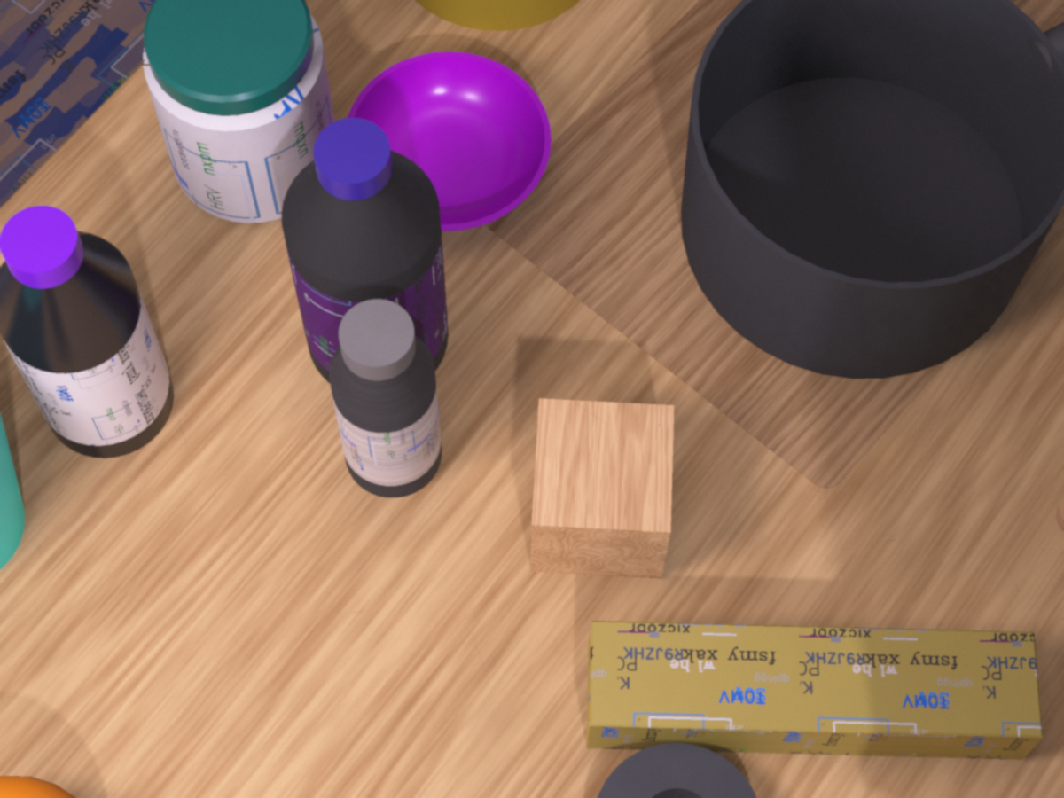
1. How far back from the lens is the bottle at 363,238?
Approximately 81.0 cm.
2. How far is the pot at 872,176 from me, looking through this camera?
Approximately 97.2 cm.
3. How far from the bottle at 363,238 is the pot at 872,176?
Approximately 28.5 cm.
